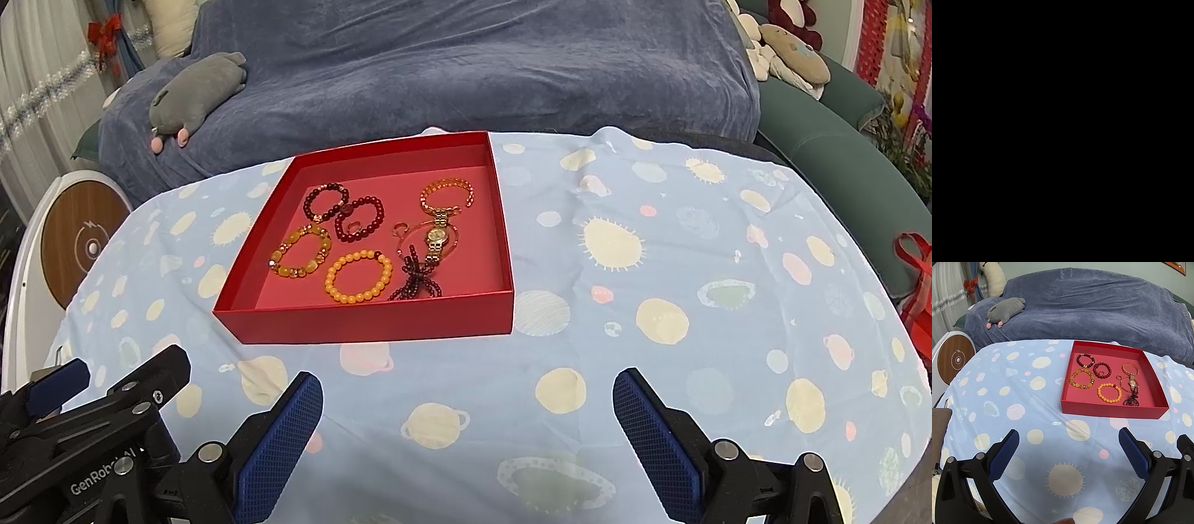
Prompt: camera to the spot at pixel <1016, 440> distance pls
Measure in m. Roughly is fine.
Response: Roughly 0.10 meters.

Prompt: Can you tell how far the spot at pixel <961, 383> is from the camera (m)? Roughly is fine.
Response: Its depth is about 0.36 meters.

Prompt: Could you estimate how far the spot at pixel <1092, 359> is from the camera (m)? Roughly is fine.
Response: Roughly 0.38 meters from the viewpoint.

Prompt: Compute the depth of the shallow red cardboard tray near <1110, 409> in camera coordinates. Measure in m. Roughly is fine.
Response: Maybe 0.23 meters.

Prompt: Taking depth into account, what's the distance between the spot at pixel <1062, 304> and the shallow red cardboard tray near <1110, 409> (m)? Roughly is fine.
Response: approx 1.19 meters

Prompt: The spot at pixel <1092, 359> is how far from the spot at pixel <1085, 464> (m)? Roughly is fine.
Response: It's about 0.31 meters.

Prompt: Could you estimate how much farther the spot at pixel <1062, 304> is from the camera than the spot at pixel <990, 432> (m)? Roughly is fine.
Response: That's about 0.75 meters.

